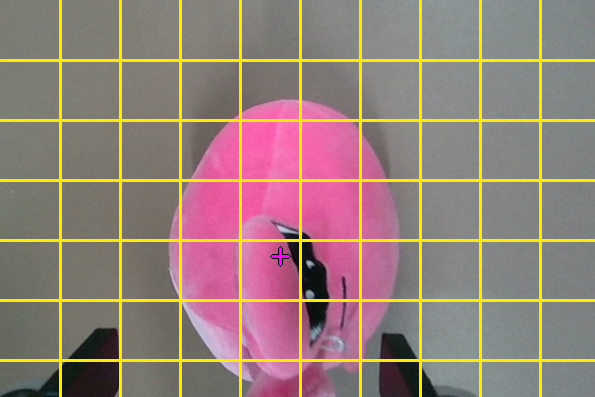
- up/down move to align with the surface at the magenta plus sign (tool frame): up: 3.9 centimetres
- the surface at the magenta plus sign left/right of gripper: right
